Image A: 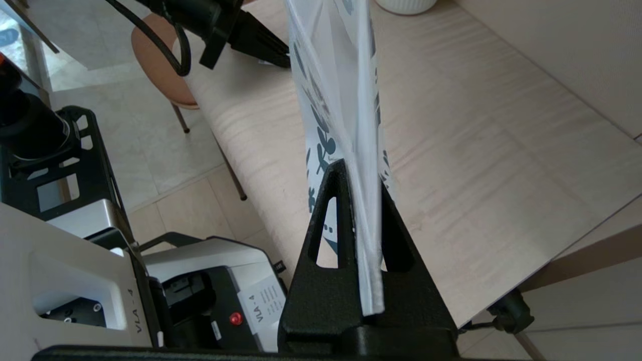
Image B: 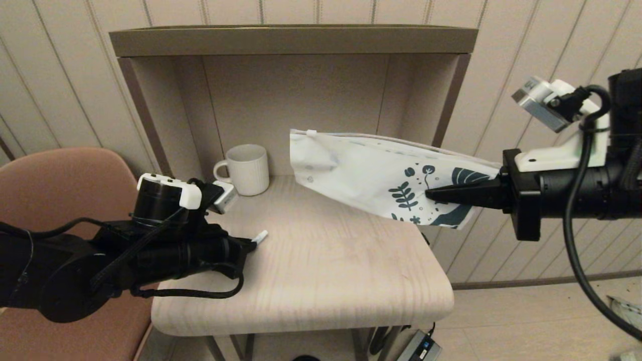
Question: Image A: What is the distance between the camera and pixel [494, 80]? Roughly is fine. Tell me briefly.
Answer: 37 cm or so.

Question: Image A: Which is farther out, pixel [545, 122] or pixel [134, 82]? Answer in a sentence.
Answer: That would be pixel [134, 82].

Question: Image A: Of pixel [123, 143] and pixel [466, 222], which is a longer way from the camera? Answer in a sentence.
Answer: The farther one is pixel [123, 143].

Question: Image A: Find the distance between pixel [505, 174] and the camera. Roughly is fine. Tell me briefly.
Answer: Maybe 31 cm.

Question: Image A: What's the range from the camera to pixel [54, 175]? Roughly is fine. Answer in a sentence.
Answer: That's 52 cm.

